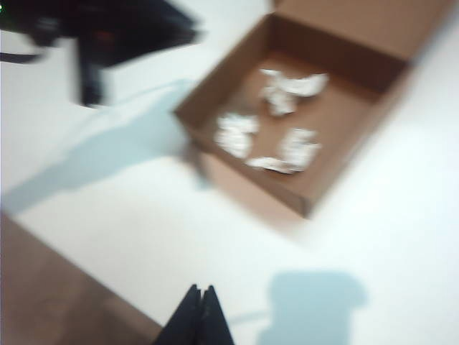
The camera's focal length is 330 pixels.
### What's the planar correction from the current tool axis to the box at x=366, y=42?
[A] right 0.148 m; up 0.014 m
[B] left 0.148 m; up 0.014 m
A

### Determine the axial distance between the fingertips and the box.
[A] 0.322 m
[B] 0.686 m
A

